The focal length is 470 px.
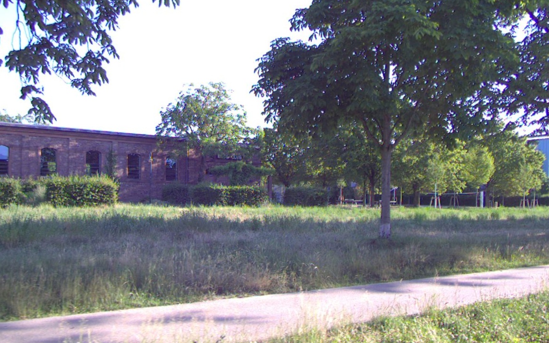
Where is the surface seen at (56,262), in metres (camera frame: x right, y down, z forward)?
(-2.94, 1.18, 5.96)

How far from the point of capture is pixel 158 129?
46.9 meters

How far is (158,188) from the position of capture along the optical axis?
159 feet

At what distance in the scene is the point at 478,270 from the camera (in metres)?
9.03

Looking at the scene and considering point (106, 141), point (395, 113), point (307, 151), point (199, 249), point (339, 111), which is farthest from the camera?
point (307, 151)

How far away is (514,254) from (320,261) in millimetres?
5524

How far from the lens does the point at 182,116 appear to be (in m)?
47.3

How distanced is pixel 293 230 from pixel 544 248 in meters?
6.21

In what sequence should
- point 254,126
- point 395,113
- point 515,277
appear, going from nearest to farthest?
1. point 515,277
2. point 395,113
3. point 254,126

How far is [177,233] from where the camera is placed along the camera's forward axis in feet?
30.3

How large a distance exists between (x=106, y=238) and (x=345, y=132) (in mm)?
40539

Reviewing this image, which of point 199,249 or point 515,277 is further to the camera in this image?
point 515,277

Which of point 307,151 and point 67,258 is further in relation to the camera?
point 307,151

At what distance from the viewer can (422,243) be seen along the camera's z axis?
1062 cm

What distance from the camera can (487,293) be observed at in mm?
6270

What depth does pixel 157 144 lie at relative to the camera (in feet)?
159

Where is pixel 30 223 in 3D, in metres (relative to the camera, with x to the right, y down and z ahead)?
(-5.10, 1.04, 9.22)

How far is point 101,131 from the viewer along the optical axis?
44.6 metres

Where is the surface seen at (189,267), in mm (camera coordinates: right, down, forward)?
(-1246, 1348, 6706)

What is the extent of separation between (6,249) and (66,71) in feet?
14.0

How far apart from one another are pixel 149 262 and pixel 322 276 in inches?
105

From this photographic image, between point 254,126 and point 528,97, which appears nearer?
point 528,97

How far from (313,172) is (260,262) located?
4916cm
